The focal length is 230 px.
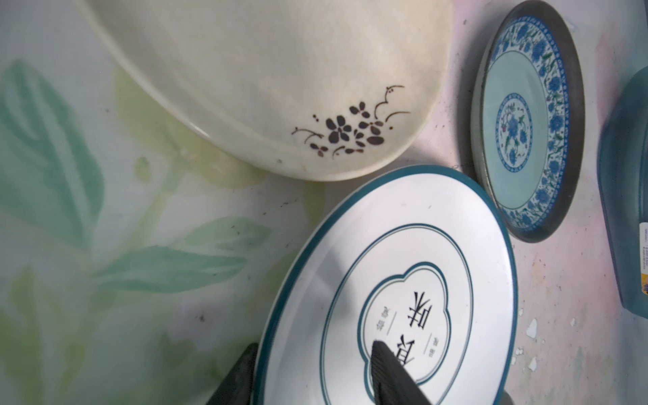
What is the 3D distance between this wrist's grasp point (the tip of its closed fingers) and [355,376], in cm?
3.9

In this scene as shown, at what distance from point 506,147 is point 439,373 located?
160mm

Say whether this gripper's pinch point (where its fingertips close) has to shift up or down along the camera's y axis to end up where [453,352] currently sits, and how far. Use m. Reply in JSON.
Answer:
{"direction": "down", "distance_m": 0.038}

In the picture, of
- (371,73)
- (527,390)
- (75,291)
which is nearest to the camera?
(75,291)

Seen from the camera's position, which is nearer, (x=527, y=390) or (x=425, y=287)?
(x=425, y=287)

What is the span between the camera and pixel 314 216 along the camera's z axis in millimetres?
104

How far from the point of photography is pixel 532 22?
156mm

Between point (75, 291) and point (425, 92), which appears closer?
point (75, 291)

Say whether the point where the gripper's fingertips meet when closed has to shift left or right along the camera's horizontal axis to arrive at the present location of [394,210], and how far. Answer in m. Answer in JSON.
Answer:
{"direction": "right", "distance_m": 0.040}

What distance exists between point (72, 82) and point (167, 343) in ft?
0.270

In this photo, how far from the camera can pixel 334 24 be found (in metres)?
0.100

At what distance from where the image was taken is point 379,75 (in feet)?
0.372

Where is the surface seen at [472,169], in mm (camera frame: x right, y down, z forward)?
(109, -31, 158)

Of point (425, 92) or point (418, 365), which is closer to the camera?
point (425, 92)

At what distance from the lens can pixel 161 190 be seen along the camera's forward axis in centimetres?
7.7

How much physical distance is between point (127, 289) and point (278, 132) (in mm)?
73

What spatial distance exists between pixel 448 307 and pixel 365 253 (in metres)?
0.088

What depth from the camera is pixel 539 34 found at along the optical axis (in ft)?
0.540

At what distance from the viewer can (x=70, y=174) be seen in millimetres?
67

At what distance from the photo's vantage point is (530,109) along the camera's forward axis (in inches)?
7.14

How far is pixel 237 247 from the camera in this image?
0.293ft

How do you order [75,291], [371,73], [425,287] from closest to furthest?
[75,291] < [371,73] < [425,287]

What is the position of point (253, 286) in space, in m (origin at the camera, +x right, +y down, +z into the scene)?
(-0.026, 0.026, 0.093)

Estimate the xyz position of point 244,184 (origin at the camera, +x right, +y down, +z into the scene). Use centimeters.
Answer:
(-2.9, -1.2, 8.9)

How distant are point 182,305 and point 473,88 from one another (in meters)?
0.200

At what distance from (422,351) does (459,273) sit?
0.054 meters

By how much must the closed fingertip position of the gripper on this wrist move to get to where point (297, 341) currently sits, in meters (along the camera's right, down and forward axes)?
(-0.008, -0.003, -0.002)
